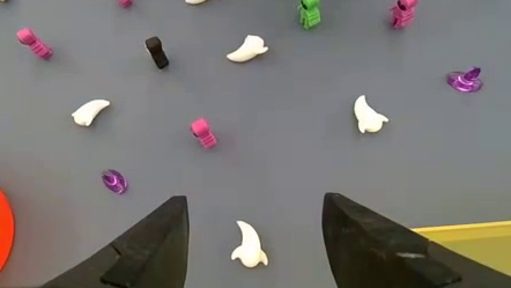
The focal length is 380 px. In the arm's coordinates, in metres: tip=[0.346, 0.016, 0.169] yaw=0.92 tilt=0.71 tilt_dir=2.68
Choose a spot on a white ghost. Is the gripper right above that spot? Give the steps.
White ghost: pixel (249, 246)
Where the gripper would land: (272, 259)
Offset right in the image ≈ -0.015 m
Offset up in the image ≈ 0.008 m
Image right, in the arm's axes = (cos(yaw), sin(yaw)) = (cos(0.92), sin(0.92)) = (0.606, 0.796)
Image up, in the arm's axes = (-sin(yaw), cos(yaw)) = (-0.796, 0.606)
Move = offset right × image right + offset up × image up = -0.015 × (0.606, 0.796) + 0.008 × (-0.796, 0.606) = (-0.015, -0.007) m
Goal = tip + move = (0.346, 0.016) + (-0.015, -0.007) = (0.331, 0.009) m
Length of the move = √((-0.015)² + (-0.007)²) = 0.017 m
Lined up (within 0.02 m)? 0.017 < 0.02, so yes
